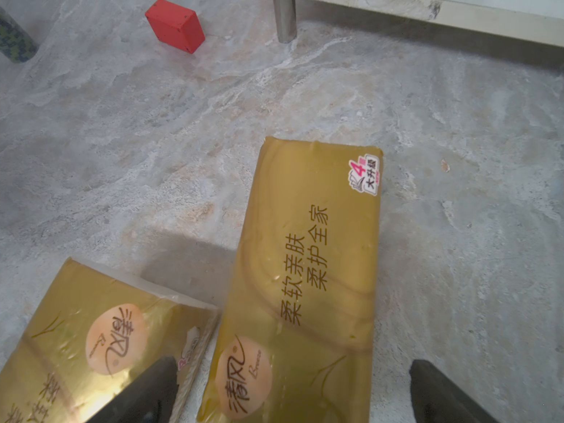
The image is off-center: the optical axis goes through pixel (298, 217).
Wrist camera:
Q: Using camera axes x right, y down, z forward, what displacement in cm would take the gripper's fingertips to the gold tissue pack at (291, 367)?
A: [-0.1, 0.7, 1.5]
